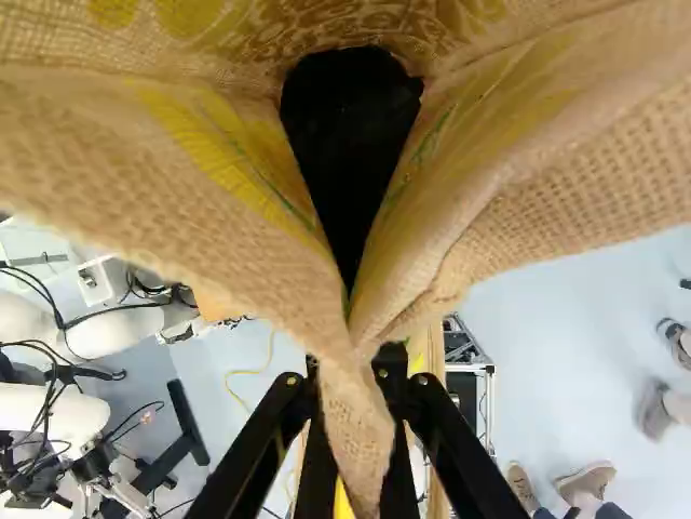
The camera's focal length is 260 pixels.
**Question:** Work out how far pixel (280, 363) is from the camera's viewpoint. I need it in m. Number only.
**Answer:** 1.478

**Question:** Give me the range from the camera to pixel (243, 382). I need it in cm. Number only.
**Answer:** 153.8

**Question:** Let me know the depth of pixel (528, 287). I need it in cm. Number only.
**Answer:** 121.6

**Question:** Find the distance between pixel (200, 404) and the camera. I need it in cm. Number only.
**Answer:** 162.2

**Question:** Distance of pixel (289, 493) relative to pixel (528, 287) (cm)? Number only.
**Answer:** 186.2

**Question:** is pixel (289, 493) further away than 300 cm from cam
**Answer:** No.

